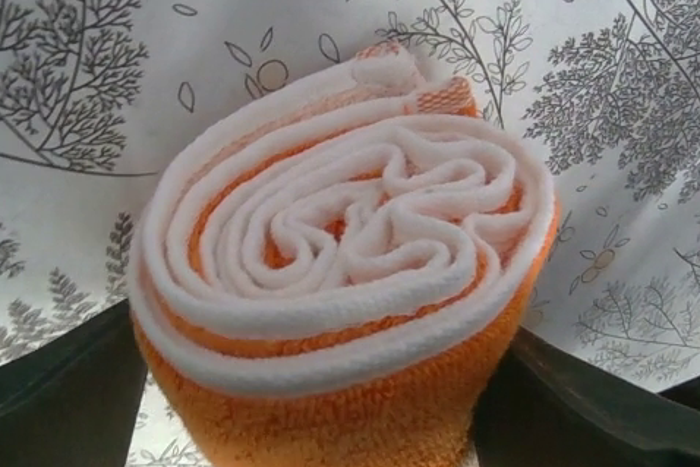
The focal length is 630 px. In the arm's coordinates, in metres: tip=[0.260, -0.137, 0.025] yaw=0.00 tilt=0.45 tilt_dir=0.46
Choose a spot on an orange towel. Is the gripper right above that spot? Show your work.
Orange towel: pixel (343, 240)
Where the gripper would land: (302, 311)
Offset right in the picture ≈ 0.000 m
Offset up in the picture ≈ 0.038 m
Picture right, in the arm's axes = (cos(yaw), sin(yaw)) = (cos(0.00), sin(0.00)) = (1.000, 0.000)
Picture up, in the arm's axes = (-sin(yaw), cos(yaw)) = (0.000, 1.000)
Move = offset right · picture right + offset up · picture up = 0.000 · (1.000, 0.000) + 0.038 · (0.000, 1.000) = (0.000, 0.038) m
New position = tip + move = (0.260, -0.137) + (0.000, 0.038) = (0.260, -0.099) m
Length of the move = √(0.000² + 0.038²) = 0.038 m
Lined up (within 0.02 m)? 0.038 ≥ 0.02, so no
